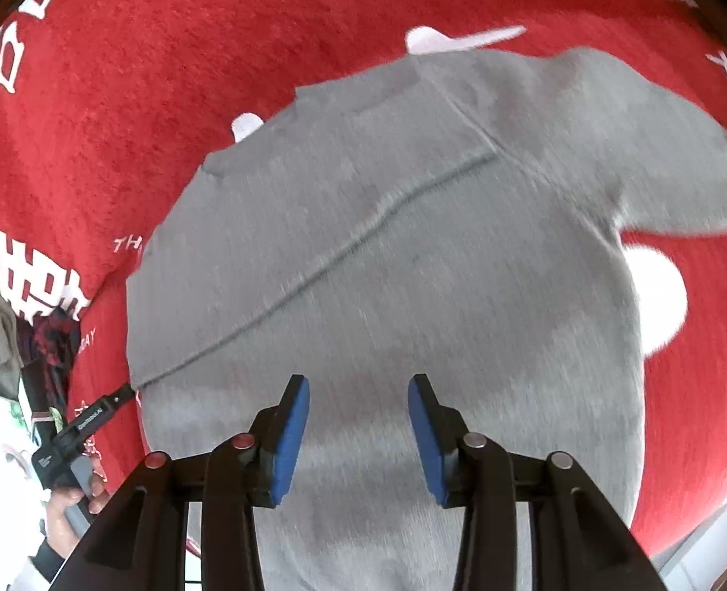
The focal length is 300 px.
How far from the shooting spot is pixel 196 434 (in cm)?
24.1

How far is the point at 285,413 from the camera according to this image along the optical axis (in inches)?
3.61

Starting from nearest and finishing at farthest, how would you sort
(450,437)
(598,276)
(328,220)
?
1. (450,437)
2. (598,276)
3. (328,220)

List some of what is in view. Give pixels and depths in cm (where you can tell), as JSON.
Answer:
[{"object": "grey sweater", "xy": [390, 247], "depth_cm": 19.6}, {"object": "red blanket", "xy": [118, 118]}]

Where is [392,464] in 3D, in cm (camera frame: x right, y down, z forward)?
(1.8, 10.3, 16.9)

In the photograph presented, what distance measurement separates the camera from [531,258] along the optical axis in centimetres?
15.3

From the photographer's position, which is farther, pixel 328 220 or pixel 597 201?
pixel 328 220

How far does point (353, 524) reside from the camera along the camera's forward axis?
16.9cm

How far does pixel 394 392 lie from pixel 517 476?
0.371 ft

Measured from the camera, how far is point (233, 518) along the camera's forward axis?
0.05 meters

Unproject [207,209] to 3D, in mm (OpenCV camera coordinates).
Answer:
(-157, -88, 274)

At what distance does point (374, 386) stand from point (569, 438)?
4.74 inches

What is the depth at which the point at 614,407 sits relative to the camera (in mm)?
119

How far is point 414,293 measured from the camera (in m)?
0.18

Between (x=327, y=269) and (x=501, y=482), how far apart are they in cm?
17.5

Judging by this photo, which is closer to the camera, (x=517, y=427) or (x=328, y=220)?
(x=517, y=427)

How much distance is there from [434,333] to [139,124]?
30.0cm

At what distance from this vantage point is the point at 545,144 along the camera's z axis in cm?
16.0
